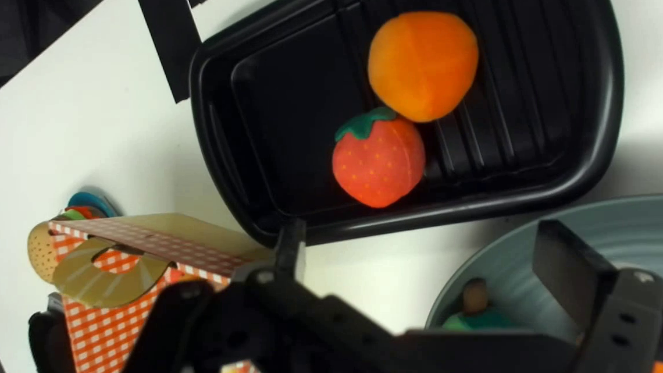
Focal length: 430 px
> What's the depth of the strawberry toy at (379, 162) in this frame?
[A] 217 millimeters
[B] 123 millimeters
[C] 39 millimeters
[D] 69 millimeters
A
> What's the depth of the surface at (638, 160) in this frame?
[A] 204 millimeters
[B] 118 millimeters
A
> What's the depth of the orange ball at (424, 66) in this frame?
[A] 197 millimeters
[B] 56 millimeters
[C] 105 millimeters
A
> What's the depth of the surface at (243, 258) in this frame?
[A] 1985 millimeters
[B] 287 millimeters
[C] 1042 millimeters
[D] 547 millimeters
B
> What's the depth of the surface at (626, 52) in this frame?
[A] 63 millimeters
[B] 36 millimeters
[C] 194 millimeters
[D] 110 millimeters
C
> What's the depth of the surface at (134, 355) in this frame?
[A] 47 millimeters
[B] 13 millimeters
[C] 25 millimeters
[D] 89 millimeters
D
